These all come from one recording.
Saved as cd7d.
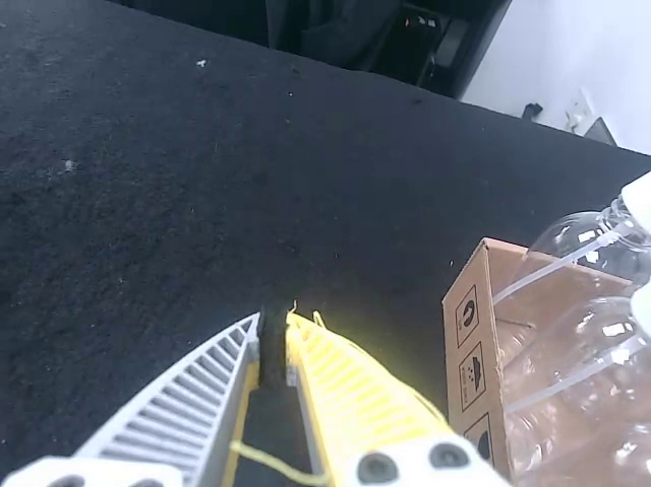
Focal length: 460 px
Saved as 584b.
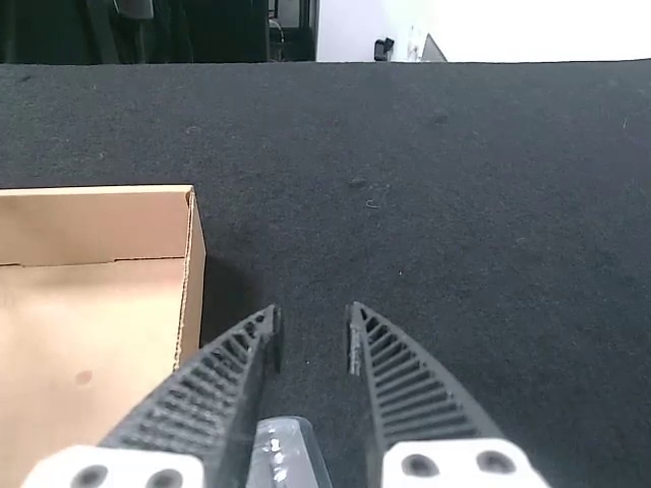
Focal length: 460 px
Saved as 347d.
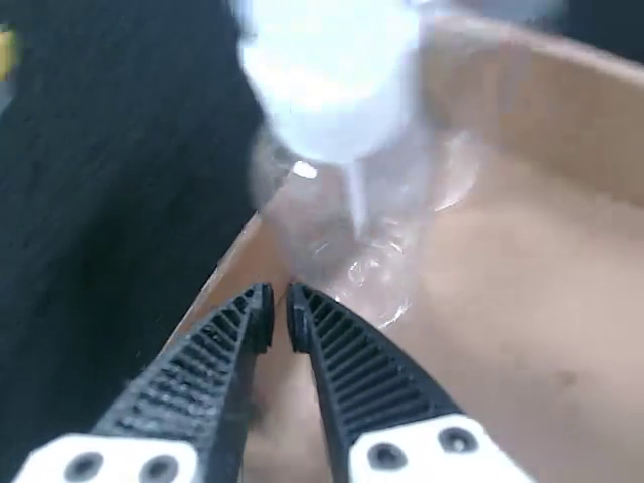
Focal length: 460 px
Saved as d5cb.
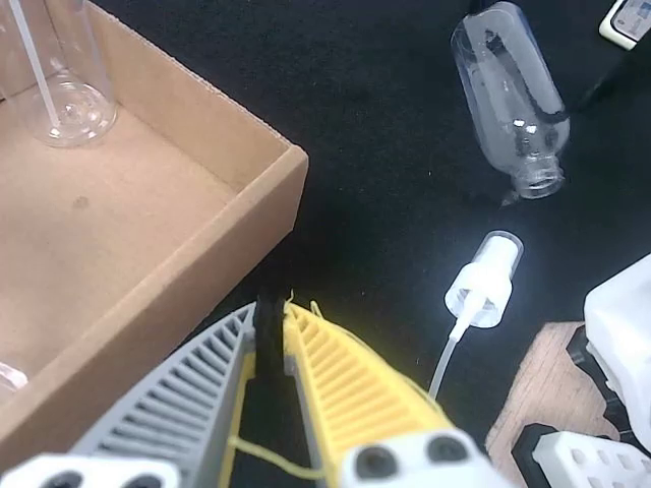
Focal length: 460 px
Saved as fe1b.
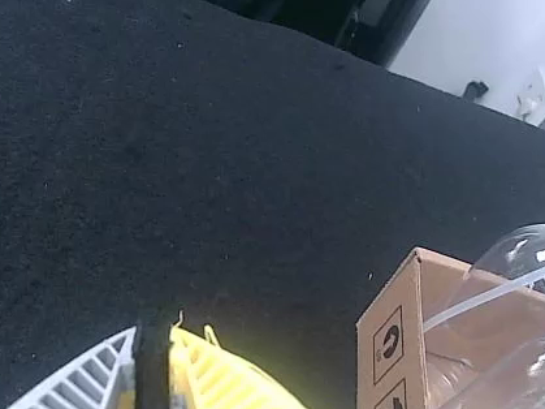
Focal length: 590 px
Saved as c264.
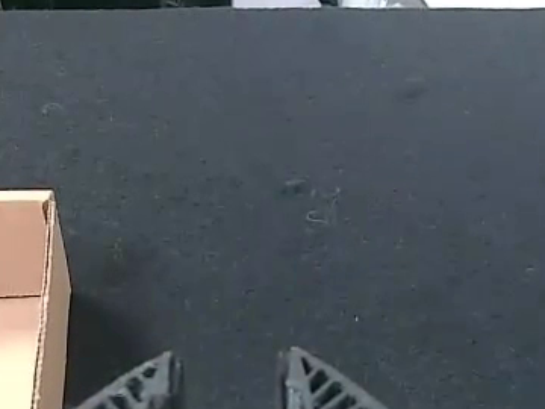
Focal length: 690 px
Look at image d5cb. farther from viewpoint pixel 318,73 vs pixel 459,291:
pixel 318,73
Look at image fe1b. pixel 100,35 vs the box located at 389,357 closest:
the box located at 389,357
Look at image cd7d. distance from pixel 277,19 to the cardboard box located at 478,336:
511 mm
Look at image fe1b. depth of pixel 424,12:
2005 mm
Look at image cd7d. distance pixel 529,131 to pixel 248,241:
299 mm
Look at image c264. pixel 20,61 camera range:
396 mm
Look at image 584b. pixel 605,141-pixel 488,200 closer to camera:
pixel 488,200
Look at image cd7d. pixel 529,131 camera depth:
424 mm
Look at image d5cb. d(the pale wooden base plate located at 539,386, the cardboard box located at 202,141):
184 mm
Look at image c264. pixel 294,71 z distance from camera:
399 mm
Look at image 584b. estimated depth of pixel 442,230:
300 mm
